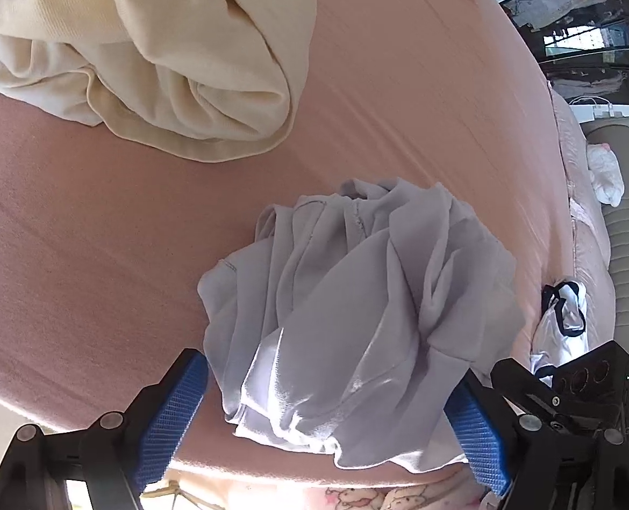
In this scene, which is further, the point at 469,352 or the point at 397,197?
the point at 397,197

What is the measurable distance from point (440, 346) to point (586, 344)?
0.559 meters

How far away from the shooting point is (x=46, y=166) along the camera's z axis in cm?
9.8

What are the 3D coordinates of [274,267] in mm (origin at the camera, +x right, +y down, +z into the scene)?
(-14, 4, 117)

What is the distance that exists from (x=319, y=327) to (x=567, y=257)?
2.567 feet

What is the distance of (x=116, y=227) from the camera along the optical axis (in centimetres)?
11.6

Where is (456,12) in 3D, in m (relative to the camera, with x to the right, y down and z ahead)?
(0.248, -0.431, 0.427)

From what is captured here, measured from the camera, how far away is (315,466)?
0.159 meters

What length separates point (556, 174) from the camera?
2.153 feet

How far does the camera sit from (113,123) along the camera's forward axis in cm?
11.3

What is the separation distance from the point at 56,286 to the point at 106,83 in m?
0.080

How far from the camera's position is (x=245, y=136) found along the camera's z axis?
109 millimetres

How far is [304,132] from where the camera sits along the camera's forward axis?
18.2cm

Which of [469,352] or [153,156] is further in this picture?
[153,156]

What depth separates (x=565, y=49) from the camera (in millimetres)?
1313

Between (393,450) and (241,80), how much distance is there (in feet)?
0.400

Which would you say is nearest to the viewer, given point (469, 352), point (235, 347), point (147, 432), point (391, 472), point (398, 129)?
point (147, 432)

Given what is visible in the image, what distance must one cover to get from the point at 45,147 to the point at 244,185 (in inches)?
3.82

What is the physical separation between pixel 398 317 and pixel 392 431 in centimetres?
3.7

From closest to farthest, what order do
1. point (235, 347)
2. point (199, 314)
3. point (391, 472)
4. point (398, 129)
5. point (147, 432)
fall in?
point (147, 432), point (235, 347), point (199, 314), point (391, 472), point (398, 129)

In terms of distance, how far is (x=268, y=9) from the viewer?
8.9cm

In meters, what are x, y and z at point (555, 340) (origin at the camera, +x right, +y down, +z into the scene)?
(0.366, 0.128, 0.393)

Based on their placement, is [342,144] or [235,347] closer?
[235,347]
